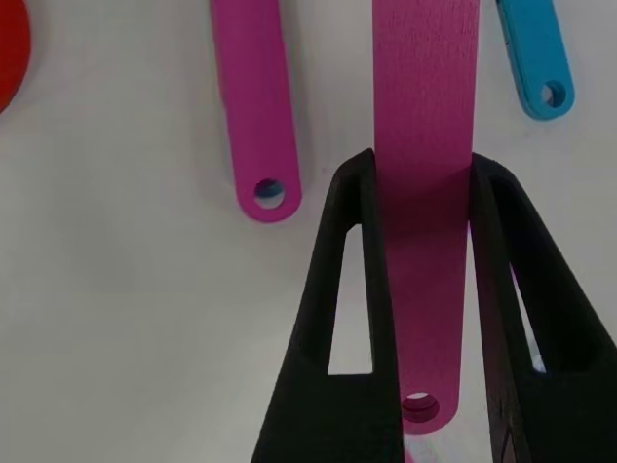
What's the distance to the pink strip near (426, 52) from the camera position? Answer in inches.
It's 4.1in away.

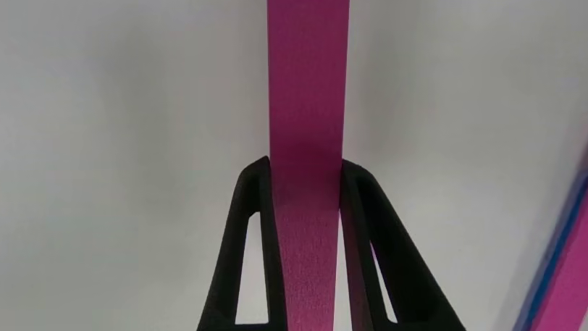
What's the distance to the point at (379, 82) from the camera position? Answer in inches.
It's 7.0in away.

